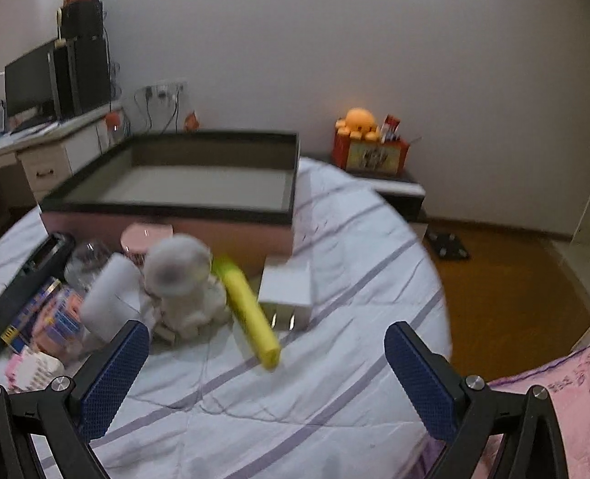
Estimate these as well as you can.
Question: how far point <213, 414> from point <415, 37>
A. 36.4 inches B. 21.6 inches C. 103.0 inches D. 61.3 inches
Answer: D

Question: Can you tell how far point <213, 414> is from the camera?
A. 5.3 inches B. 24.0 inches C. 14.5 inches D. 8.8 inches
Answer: A

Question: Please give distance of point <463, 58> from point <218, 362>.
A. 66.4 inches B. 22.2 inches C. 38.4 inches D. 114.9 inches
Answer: A

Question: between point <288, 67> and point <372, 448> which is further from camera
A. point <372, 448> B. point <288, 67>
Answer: B

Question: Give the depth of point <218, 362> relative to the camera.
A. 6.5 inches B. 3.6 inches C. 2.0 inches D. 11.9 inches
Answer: A

